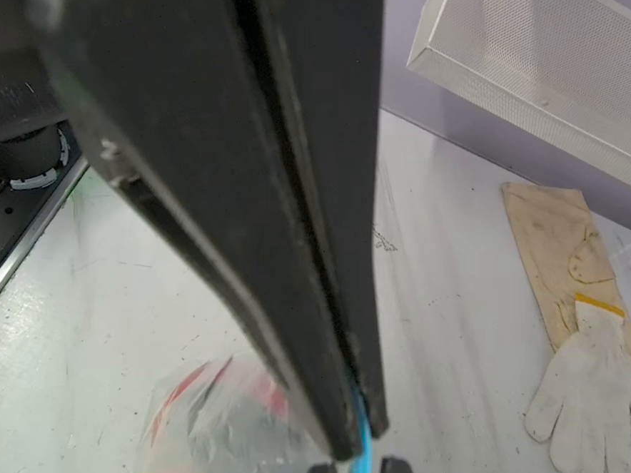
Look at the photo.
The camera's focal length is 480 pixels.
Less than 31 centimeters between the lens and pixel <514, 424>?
no
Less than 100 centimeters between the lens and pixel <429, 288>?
yes
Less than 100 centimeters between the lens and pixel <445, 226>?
yes
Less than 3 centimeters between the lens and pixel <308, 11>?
no
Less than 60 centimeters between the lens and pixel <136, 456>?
yes
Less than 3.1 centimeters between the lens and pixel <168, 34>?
no
